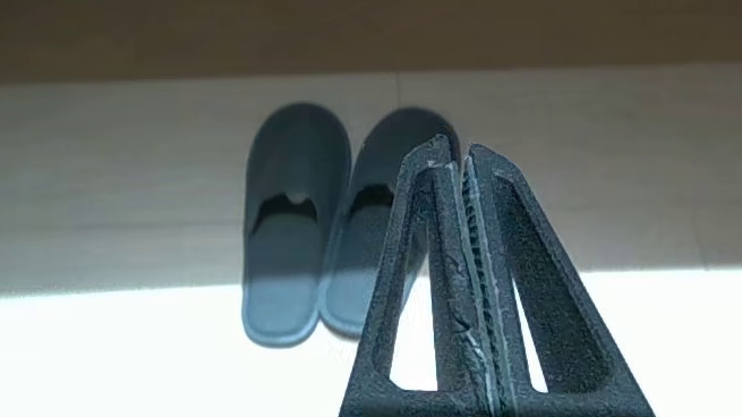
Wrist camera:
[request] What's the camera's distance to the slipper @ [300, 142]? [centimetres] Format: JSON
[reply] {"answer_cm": 77.2}
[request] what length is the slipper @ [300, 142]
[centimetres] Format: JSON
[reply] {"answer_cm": 26.5}
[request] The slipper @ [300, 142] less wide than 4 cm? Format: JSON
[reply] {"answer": false}
